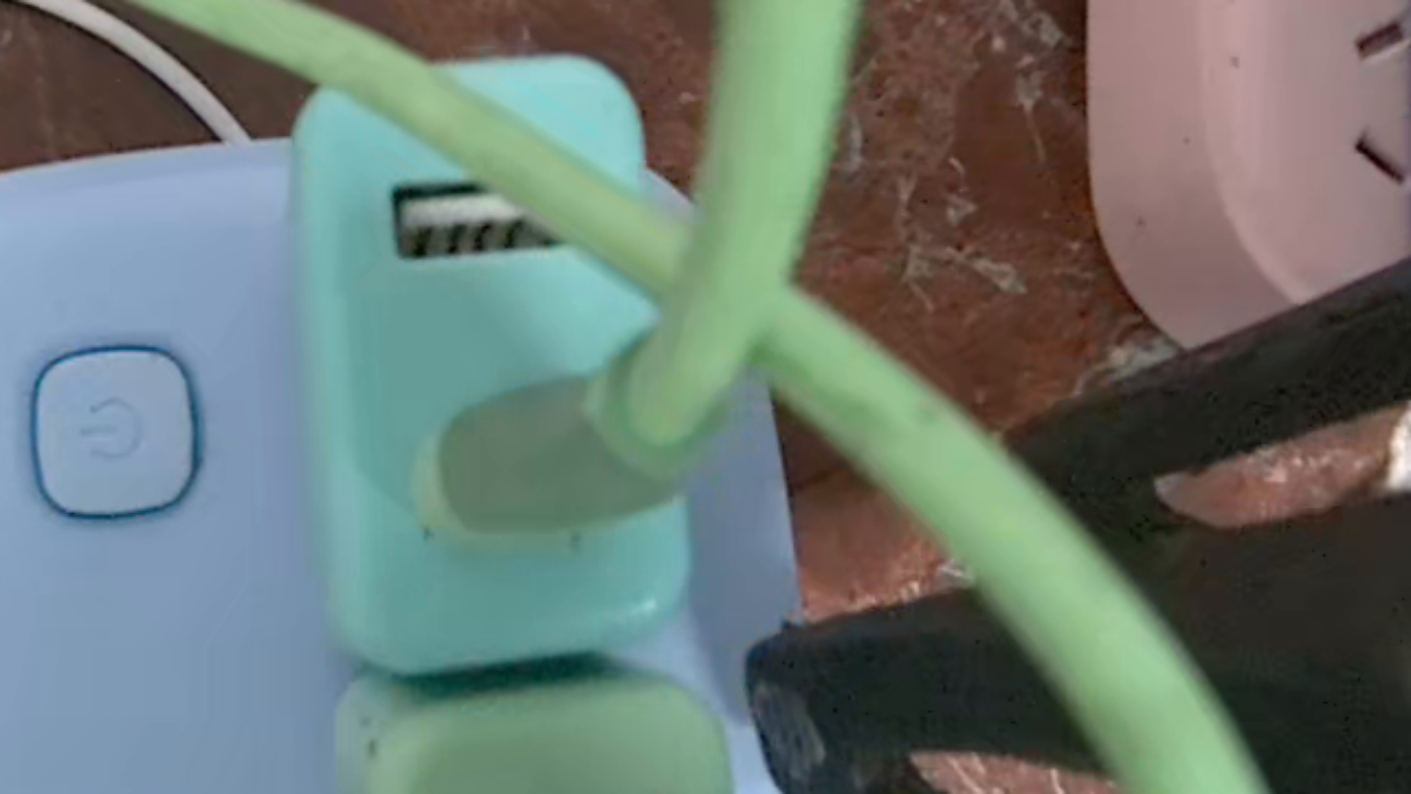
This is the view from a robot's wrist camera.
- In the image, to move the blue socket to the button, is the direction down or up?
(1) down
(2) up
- 2
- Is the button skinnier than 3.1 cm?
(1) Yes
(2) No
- 1
